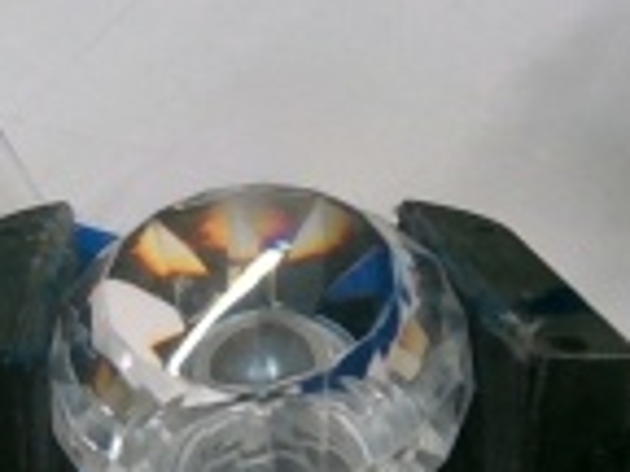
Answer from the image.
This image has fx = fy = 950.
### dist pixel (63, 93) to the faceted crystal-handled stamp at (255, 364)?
13.3 in

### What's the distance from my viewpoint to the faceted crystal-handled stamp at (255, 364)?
3.3 in

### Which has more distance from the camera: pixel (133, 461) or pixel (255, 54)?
pixel (255, 54)

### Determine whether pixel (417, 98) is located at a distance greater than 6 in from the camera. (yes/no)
yes

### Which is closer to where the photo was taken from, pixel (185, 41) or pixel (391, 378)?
pixel (391, 378)

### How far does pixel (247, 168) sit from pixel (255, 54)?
3.2 in

